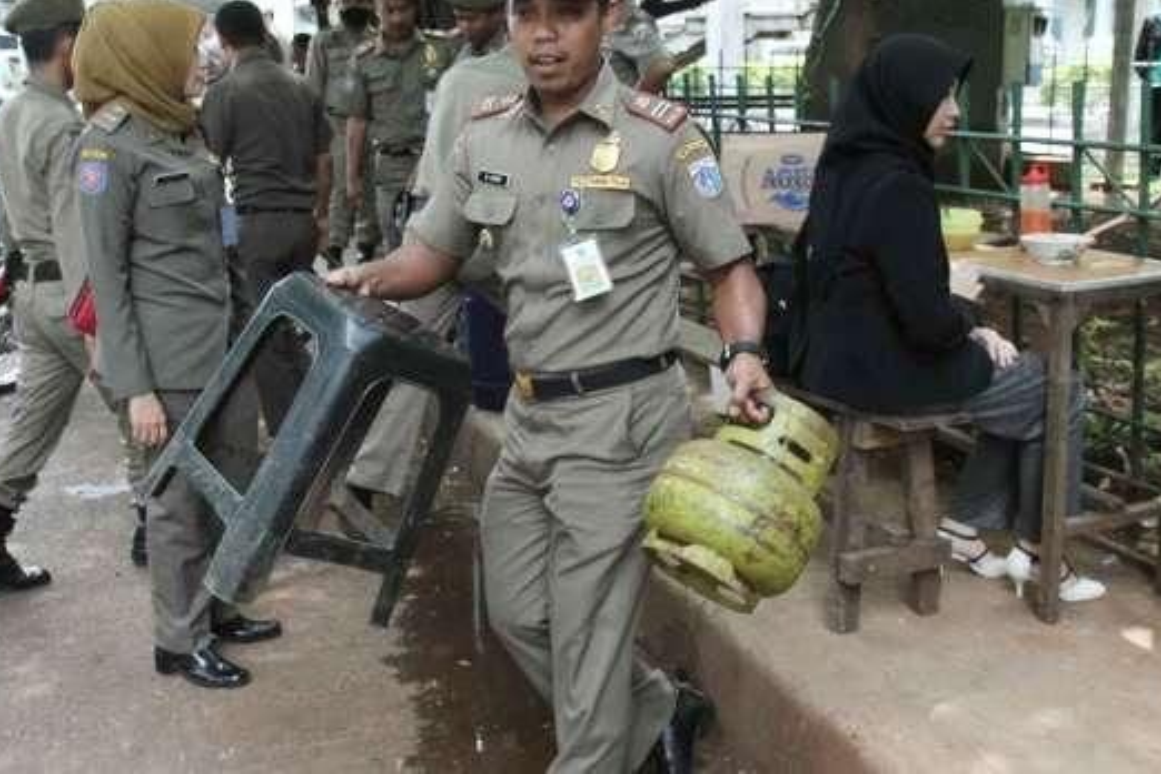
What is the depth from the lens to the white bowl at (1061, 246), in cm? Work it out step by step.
Opposite edges: (1019, 242), (1094, 242)
Real size parallel to the image plane ≈ 19.6 cm
Size in the image = 1094 - 1019 = 75 px
Focal length ≈ 1360 px
Depth = focal length * real size / size in the image = 1360 * 19.6 / 75 = 355.4 cm
